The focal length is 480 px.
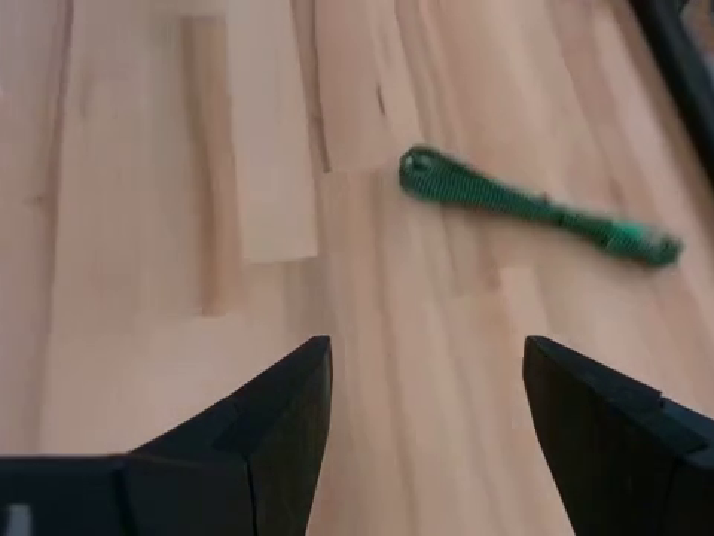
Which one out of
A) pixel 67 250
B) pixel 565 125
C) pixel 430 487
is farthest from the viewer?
pixel 565 125

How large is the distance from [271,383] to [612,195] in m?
0.280

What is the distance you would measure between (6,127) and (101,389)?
16.3cm

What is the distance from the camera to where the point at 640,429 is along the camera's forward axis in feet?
0.208

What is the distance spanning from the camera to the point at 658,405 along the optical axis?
0.069 meters

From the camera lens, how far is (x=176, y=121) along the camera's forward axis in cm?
29.0

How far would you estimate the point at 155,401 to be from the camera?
23.4 centimetres

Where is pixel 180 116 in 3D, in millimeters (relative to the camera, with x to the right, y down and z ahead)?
(-103, -89, 291)

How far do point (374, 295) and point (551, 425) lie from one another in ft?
0.563

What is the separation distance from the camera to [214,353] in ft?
0.799

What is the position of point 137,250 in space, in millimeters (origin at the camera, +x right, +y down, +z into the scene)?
(-115, -9, 260)

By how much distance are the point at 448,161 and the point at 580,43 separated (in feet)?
0.512

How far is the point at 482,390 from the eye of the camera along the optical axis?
24.4 cm

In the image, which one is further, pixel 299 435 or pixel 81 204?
pixel 81 204

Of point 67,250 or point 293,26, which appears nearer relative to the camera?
point 67,250

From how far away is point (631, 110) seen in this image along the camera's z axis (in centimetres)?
31.5

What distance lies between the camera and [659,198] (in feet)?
0.957
